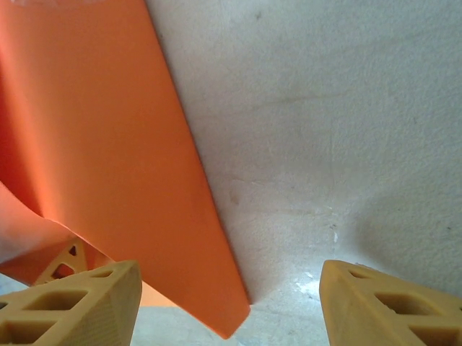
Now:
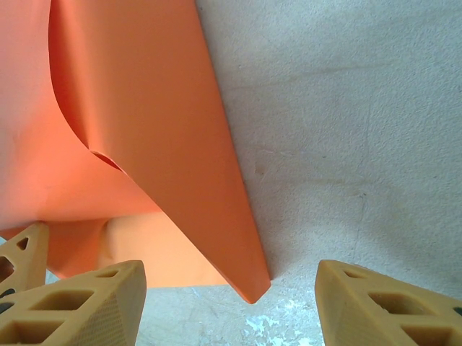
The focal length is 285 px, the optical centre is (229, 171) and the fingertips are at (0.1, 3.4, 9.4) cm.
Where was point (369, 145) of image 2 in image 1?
[334, 177]
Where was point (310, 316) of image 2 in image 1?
[296, 340]
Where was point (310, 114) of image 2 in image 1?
[275, 145]
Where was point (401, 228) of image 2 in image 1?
[372, 259]
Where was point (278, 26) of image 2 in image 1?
[235, 54]
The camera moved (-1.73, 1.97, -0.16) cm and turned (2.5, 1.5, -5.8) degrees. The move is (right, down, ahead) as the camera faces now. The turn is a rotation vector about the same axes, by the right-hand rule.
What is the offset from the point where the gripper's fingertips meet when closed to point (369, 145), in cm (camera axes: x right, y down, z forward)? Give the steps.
Same point in image 1: (334, 177)
Lens distortion: small
Corrected for the turn = (334, 177) rotated by (-2.5, -1.5, 5.8) degrees = (324, 199)
Parallax in y = 199 − 145 = 54 px
Pixels from centre = 199 − 171 = 28 px
Depth = (focal length × move down − pixels from centre × move ahead) ÷ parallax = (285 × 1.97 − 28 × (-0.16)) ÷ 54 = (561.45 − (-4.48)) ÷ 54 = 565.93 ÷ 54 = 10.5 cm
Right of the camera = (x − centre x) × depth ÷ focal length = (369 − 229) × 10.5 ÷ 285 = 5.2 cm
Down from the camera = (y − centre y) × depth ÷ focal length = (145 − 171) × 10.5 ÷ 285 = -1.0 cm
Offset = (right, down, depth) − fingertips = (5.2, -1.0, 10.5) − (0.1, 3.4, 9.4) = (5.1, -4.4, 1.1) cm
Would closing now pinch that exact spot? no
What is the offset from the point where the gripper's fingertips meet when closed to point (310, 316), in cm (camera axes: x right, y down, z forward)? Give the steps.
Same point in image 1: (296, 340)
Lens distortion: small
Corrected for the turn = (296, 340) rotated by (-2.5, -1.5, 5.8) degrees = (272, 362)
Parallax in y = 362 − 316 = 46 px
Pixels from centre = 362 − 171 = 191 px
Depth = (focal length × move down − pixels from centre × move ahead) ÷ parallax = (285 × 1.97 − 191 × (-0.16)) ÷ 46 = (561.45 − (-30.56)) ÷ 46 = 592.01 ÷ 46 = 12.9 cm
Right of the camera = (x − centre x) × depth ÷ focal length = (310 − 229) × 12.9 ÷ 285 = 3.7 cm
Down from the camera = (y − centre y) × depth ÷ focal length = (316 − 171) × 12.9 ÷ 285 = 6.6 cm
Offset = (right, down, depth) − fingertips = (3.7, 6.6, 12.9) − (0.1, 3.4, 9.4) = (3.6, 3.2, 3.5) cm
Would closing now pinch that exact spot? no
